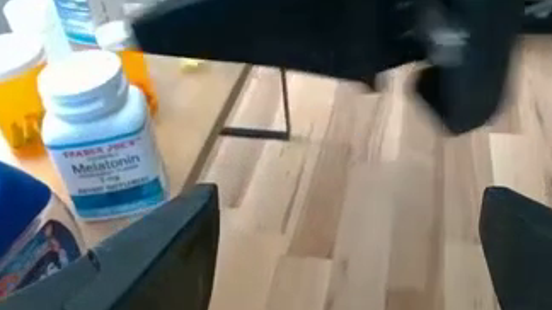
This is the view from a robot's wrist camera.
Q1. Can you tell me the distance from the gripper's fingers to the white cap @ <5, 53> (m)?
A1. 0.285m

